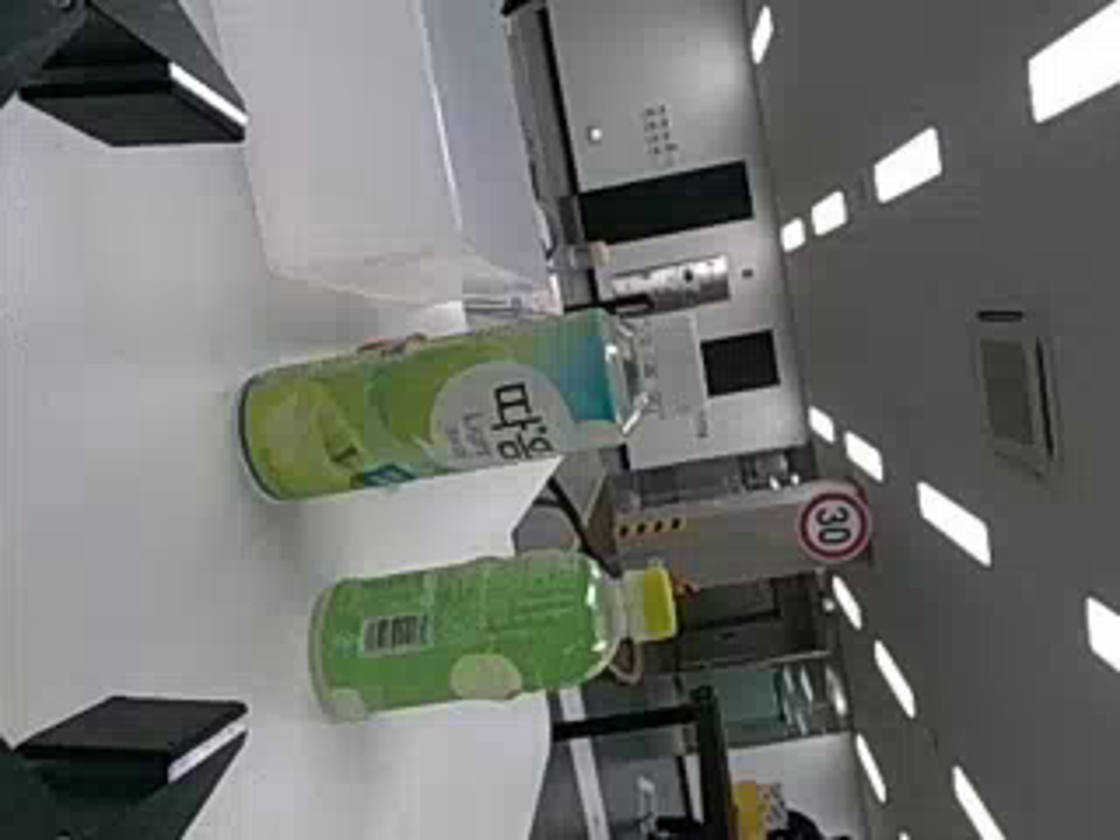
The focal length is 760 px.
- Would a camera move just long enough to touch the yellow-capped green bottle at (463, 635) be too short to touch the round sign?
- Yes.
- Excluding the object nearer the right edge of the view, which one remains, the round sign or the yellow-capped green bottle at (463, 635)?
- The yellow-capped green bottle.
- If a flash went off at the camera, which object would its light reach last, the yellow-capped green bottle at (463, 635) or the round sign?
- The round sign.
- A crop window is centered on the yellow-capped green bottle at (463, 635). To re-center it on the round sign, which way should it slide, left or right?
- Right.
